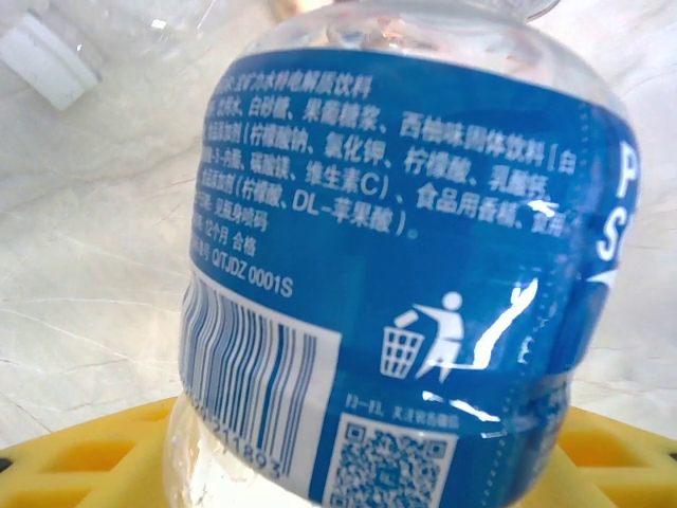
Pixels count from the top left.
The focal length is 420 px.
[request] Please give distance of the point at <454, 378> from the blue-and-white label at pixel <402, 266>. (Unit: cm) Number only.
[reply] 1.6
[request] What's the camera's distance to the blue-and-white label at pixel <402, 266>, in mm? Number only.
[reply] 53
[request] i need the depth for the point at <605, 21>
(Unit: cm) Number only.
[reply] 34.0
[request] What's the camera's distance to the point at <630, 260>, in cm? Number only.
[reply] 33.3
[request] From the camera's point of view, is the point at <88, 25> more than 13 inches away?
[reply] no
